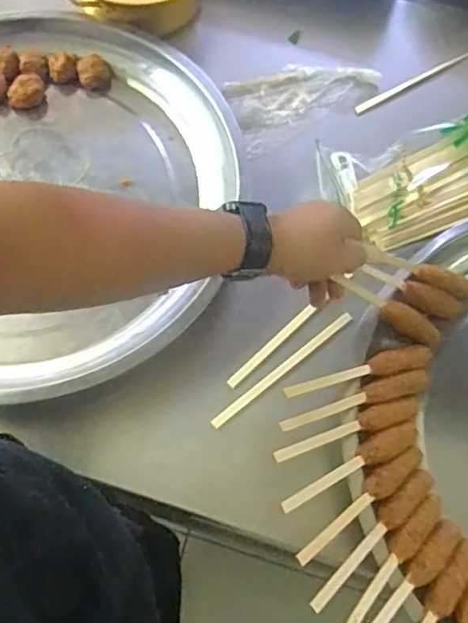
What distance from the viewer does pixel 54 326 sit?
60.4cm

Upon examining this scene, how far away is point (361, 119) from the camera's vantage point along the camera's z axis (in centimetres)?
74.4

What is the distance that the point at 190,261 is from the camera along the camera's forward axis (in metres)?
0.446

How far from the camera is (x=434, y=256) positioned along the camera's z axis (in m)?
0.632

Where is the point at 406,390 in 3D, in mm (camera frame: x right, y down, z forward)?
(160, 74, 584)

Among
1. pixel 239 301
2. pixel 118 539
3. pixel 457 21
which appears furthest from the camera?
pixel 457 21

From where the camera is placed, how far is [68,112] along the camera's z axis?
714mm

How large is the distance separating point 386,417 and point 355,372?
4.8cm

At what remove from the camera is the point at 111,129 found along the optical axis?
70.5 cm

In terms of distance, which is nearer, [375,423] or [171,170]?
[375,423]

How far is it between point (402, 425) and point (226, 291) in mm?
208

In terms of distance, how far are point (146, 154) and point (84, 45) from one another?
0.557 feet

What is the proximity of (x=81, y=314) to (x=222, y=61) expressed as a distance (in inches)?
15.90

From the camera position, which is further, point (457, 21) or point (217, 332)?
point (457, 21)

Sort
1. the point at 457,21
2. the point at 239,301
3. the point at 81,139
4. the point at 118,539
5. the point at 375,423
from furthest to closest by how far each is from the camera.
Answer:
the point at 457,21, the point at 81,139, the point at 239,301, the point at 375,423, the point at 118,539

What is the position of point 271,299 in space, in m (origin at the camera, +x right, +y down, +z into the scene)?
(0.037, -0.011, 0.624)

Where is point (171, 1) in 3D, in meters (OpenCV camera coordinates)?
(-0.073, -0.363, 0.711)

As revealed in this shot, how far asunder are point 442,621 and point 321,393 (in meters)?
0.206

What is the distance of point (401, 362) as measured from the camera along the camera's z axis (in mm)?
586

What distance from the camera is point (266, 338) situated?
61.2cm

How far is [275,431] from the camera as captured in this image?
57.3cm

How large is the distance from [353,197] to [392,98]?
0.178 meters
